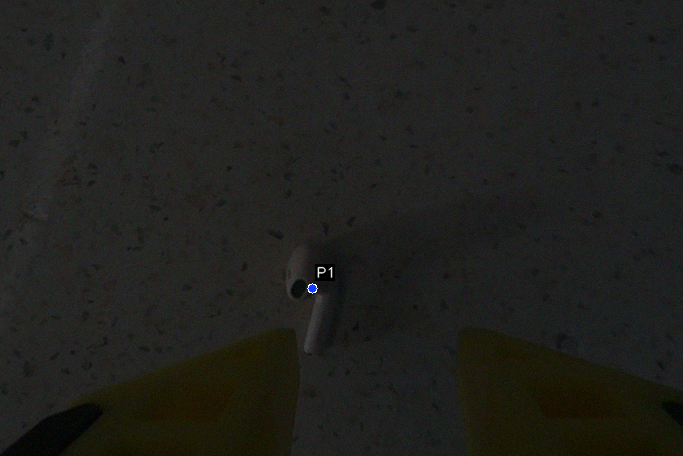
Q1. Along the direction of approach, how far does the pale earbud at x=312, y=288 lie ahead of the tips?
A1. 3.3 cm.

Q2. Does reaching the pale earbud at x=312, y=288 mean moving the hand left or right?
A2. Left.

